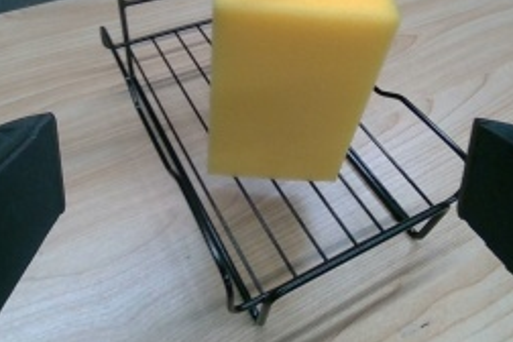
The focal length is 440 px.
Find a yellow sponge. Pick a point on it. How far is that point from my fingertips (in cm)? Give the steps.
Where the fingertips would meet: pixel (253, 137), depth ≈ 11.4 cm
Yellow sponge: pixel (304, 19), depth ≈ 16.0 cm
Ahead = object depth - fingertip depth = 16.0 - 11.4 = 4.6 cm
Right of the fingertips ≈ 2.2 cm
Down from the fingertips ≈ -4.0 cm
Straight-line distance = √(ahead² + right² + down²) = √(4.6² + 2.2² + (-4.0)²) = 6.5 cm
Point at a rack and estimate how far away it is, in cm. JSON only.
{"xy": [286, 229], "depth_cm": 25.8}
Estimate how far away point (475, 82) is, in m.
0.345
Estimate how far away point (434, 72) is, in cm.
35.1
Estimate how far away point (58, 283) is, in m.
0.231
